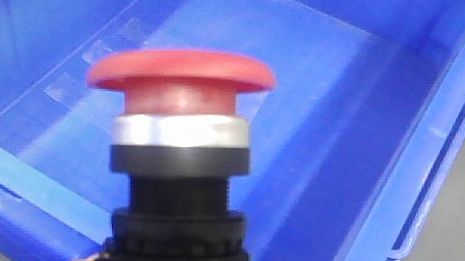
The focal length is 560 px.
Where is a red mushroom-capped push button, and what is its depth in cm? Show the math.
Position in the image: (169, 82)
Endpoints: (88, 82), (274, 82)
Apparent size = 274 - 88 = 186 px
Physical size: about 3.7 cm
Distance = focal length * physical size / apparent size = 560 * 3.7 / 186 = 11.1 cm
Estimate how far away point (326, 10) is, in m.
0.573
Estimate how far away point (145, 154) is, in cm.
10.7
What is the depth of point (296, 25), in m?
0.566
